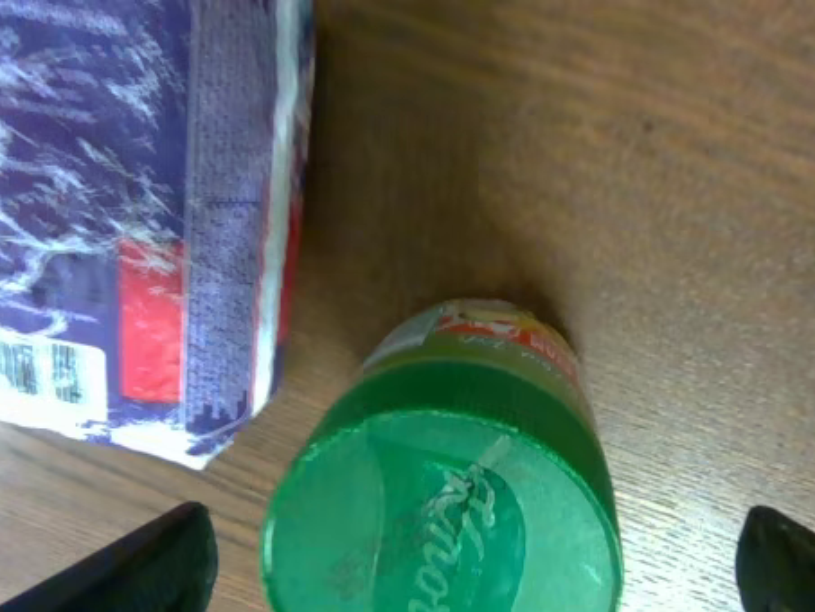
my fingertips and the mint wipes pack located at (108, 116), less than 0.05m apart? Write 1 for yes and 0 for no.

0

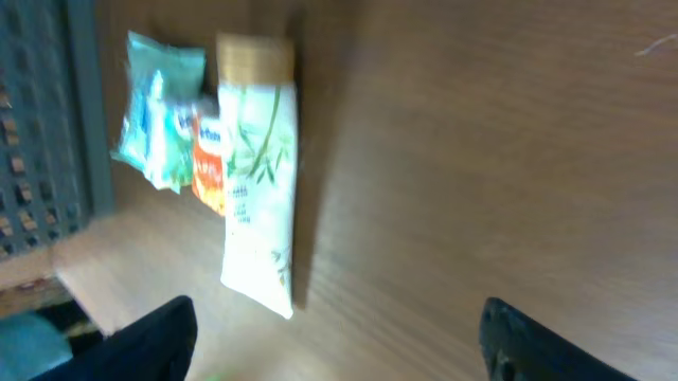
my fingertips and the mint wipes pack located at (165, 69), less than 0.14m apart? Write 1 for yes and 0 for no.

0

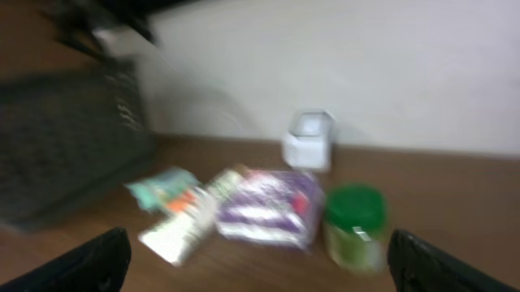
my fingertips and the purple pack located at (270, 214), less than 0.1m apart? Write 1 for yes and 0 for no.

0

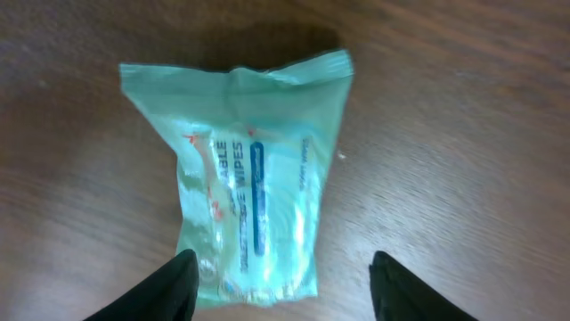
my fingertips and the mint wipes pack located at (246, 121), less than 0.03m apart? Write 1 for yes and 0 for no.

0

